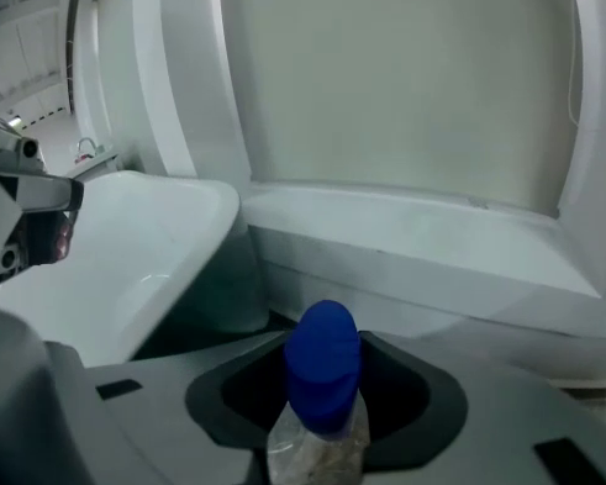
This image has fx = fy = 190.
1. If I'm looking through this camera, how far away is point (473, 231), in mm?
I'd estimate 225 millimeters.
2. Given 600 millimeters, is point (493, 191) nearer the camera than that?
yes
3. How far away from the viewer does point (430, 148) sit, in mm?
Somewhere near 271 millimeters.
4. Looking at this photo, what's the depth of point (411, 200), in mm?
It's 335 millimeters away.
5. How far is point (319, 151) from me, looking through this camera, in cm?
The camera is 40.2 centimeters from point (319, 151).
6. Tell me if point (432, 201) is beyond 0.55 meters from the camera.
no
